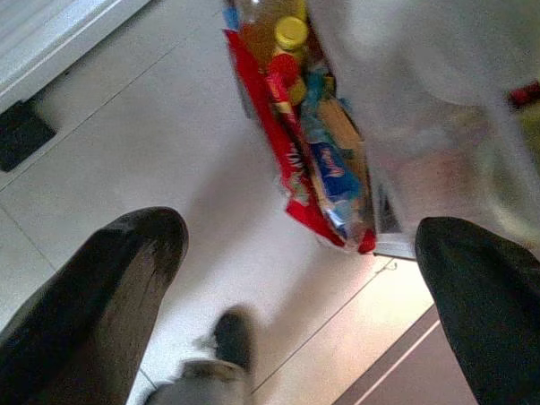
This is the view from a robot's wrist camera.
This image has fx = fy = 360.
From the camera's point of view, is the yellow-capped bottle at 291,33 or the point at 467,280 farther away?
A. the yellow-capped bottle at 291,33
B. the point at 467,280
A

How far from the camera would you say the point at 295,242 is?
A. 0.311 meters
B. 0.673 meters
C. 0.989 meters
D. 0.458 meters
B

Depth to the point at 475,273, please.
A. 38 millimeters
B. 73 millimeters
B

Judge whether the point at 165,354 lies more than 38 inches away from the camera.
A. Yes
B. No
B

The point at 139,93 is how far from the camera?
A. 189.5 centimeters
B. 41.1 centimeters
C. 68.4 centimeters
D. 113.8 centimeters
C

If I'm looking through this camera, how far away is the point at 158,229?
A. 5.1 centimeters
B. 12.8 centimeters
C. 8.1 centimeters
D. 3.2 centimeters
C

